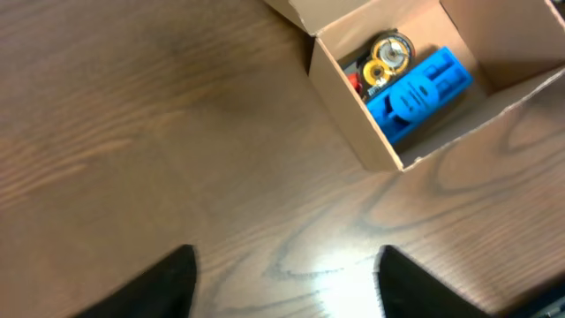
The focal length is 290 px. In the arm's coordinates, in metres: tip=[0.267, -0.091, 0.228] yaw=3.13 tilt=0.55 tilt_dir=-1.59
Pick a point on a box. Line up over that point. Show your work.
Box: pixel (503, 34)
Where the gripper would land: (282, 207)
Offset right in the picture ≈ 0.227 m
Offset up in the picture ≈ 0.182 m
Picture right, in the arm's axes = (cos(yaw), sin(yaw)) = (cos(3.13), sin(3.13)) = (-1.000, 0.012)
Picture up, in the arm's axes = (-sin(yaw), cos(yaw)) = (-0.012, -1.000)
Move = offset right * picture right + offset up * picture up = 0.227 * (-1.000, 0.012) + 0.182 * (-0.012, -1.000) = (-0.229, -0.179) m
Target = tip + move = (0.267, -0.091) + (-0.229, -0.179) = (0.038, -0.270) m
Distance to move = sqrt((-0.229)^2 + (-0.179)^2) = 0.291 m
Lined up before moving (within 0.02 m)? 0.291 >= 0.02, so no
